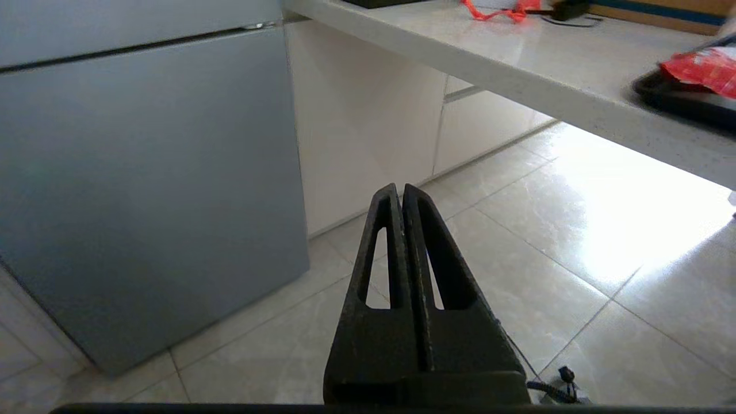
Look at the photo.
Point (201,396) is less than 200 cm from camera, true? yes
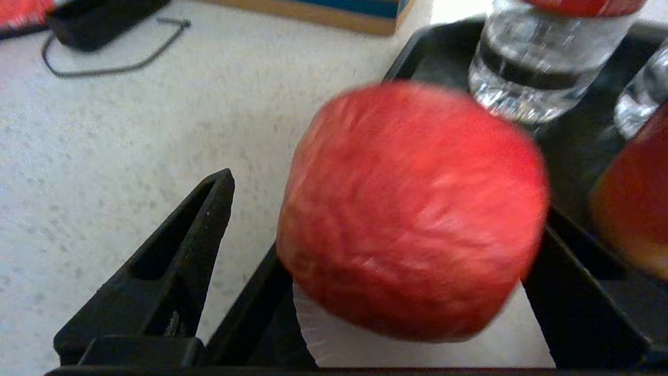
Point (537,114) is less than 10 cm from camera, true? no
